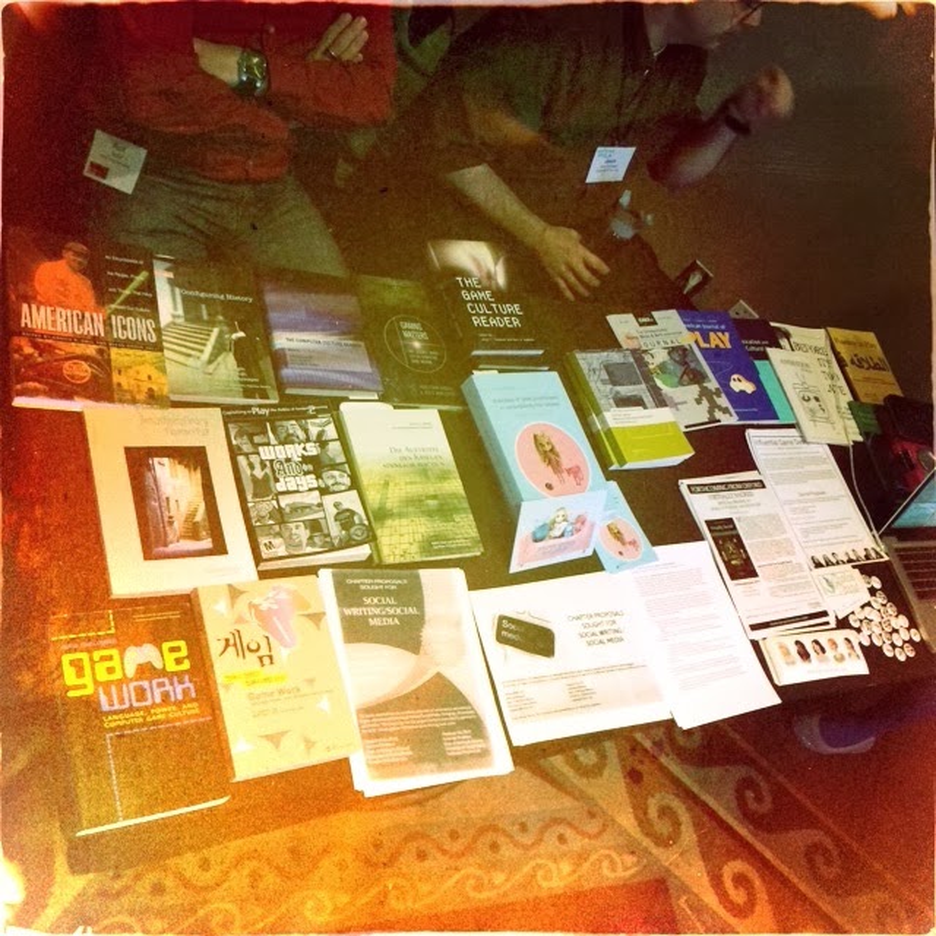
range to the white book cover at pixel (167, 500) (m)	1.21
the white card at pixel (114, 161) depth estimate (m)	1.54
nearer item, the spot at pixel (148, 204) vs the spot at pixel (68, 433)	spot at pixel (68, 433)
